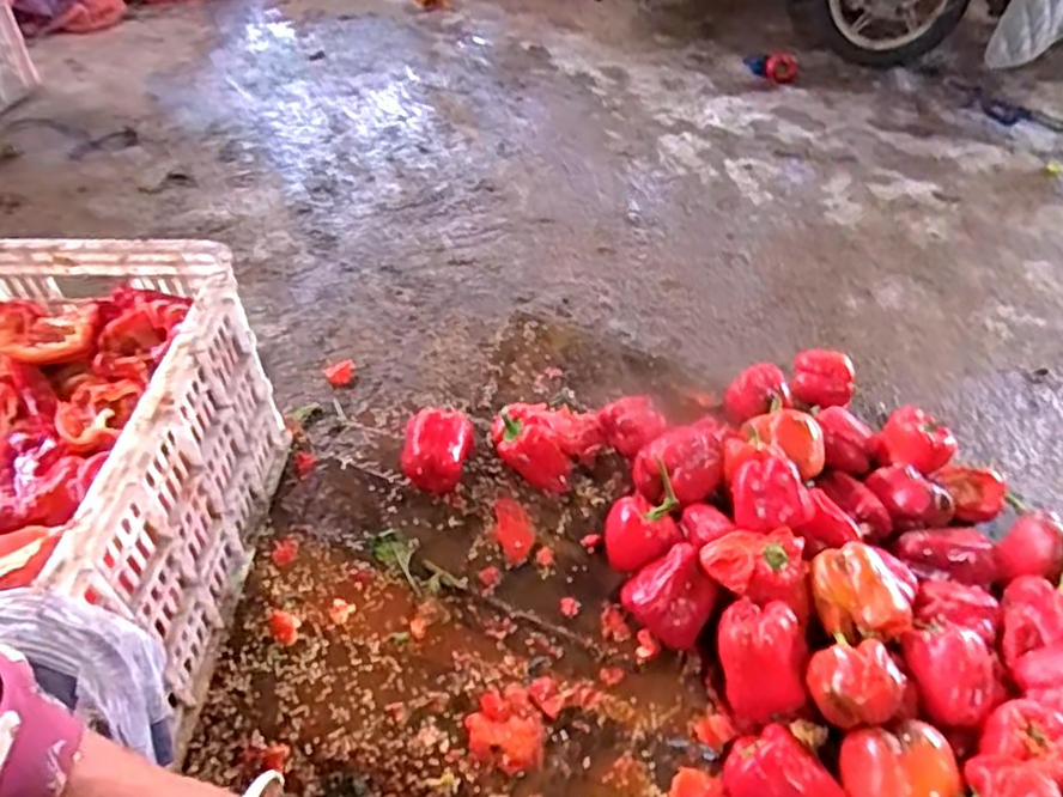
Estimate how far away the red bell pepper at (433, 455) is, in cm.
94.9
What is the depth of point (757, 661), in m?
0.713
